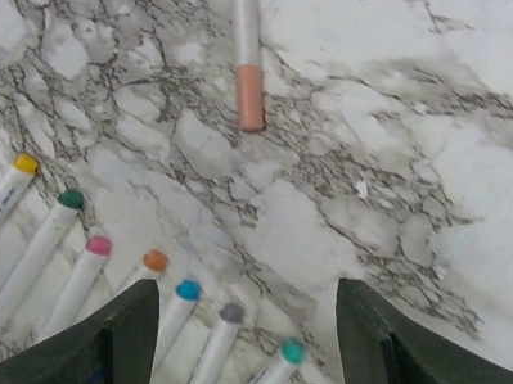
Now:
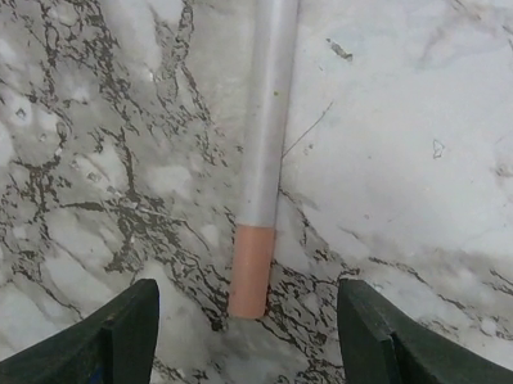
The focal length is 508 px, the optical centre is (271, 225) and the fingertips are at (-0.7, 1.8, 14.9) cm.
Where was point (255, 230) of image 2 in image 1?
[247, 67]
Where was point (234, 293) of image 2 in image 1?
[241, 114]
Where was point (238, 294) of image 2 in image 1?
[243, 112]
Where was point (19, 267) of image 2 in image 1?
[102, 132]
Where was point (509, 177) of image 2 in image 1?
[417, 1]
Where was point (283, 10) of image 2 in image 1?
out of view
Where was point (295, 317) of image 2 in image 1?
[285, 128]
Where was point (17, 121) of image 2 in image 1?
[87, 36]
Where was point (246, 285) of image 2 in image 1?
[247, 104]
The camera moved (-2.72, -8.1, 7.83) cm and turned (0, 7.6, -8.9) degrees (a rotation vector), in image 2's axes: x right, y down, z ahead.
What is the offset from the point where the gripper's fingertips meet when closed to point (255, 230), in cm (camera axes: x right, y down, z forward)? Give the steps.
In image 1: (247, 67)
Lens distortion: small
Without the rotation = (247, 67) rotated by (0, -7.6, 8.9) degrees = (204, 58)
Disparity in y = 58 − 230 = -172 px
Pixels from centre = 58 − 225 = -167 px
Depth = (focal length × move down − pixels from centre × move ahead) / disparity = (508 × (-8.1) − (-167) × 7.83) / (-172) = (-4114.8 − (-1307.61)) / (-172) = -2807.19 / (-172) = 16.3 cm
Right of the camera = (x − centre x) × depth / focal length = (255 − 271) × 16.3 / 508 = -0.5 cm
Down from the camera = (y − centre y) × depth / focal length = (230 − 225) × 16.3 / 508 = 0.2 cm
Offset = (right, down, depth) − fingertips = (-0.5, 0.2, 16.3) − (-0.7, 1.8, 14.9) = (0.2, -1.6, 1.4) cm
Between the fingers? no
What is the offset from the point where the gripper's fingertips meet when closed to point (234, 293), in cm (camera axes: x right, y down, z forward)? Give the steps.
In image 1: (241, 114)
Lens distortion: small
Without the rotation = (241, 114) rotated by (0, -7.6, 8.9) degrees = (191, 104)
Disparity in y = 104 − 293 = -189 px
Pixels from centre = 104 − 225 = -121 px
Depth = (focal length × move down − pixels from centre × move ahead) / disparity = (508 × (-8.1) − (-121) × 7.83) / (-189) = (-4114.8 − (-947.43)) / (-189) = -3167.37 / (-189) = 16.8 cm
Right of the camera = (x − centre x) × depth / focal length = (234 − 271) × 16.8 / 508 = -1.2 cm
Down from the camera = (y − centre y) × depth / focal length = (293 − 225) × 16.8 / 508 = 2.2 cm
Offset = (right, down, depth) − fingertips = (-1.2, 2.2, 16.8) − (-0.7, 1.8, 14.9) = (-0.5, 0.4, 1.9) cm
Between the fingers? maybe
